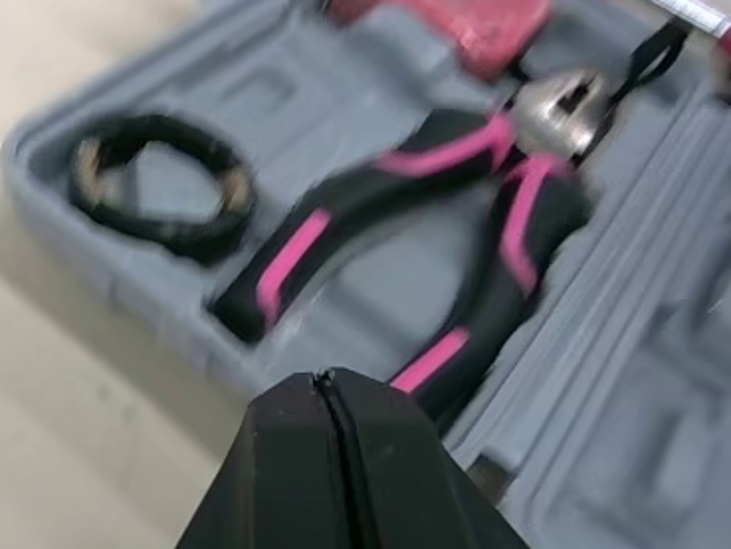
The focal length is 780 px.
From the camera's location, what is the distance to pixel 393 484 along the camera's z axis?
0.066 m

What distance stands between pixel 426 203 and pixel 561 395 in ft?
0.203

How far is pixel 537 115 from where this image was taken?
8.97 inches

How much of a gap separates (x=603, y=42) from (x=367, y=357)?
6.10 inches

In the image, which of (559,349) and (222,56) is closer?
(559,349)

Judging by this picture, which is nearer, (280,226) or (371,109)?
(280,226)

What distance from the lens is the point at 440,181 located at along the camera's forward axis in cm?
20.1

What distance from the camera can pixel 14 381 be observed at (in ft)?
0.517

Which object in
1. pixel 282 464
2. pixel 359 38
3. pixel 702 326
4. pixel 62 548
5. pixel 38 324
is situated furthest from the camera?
pixel 359 38

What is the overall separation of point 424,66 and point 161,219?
3.89 inches

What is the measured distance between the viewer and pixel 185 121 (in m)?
0.189

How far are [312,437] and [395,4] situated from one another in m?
0.197

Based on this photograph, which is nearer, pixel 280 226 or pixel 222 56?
pixel 280 226

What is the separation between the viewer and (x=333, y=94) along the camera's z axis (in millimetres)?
229

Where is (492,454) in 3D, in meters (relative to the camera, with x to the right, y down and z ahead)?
(0.023, 0.034, 0.150)

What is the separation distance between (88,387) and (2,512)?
0.031m

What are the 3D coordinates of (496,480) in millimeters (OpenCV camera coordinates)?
(24, 39, 150)

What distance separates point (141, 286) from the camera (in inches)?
6.05

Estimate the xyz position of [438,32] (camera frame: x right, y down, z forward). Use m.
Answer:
(0.021, -0.071, 0.240)

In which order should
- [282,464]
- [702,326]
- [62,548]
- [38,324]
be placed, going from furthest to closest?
1. [702,326]
2. [38,324]
3. [62,548]
4. [282,464]

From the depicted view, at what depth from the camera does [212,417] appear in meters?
0.163

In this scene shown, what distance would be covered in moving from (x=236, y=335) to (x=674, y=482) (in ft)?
0.316

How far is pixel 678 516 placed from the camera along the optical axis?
0.546 ft
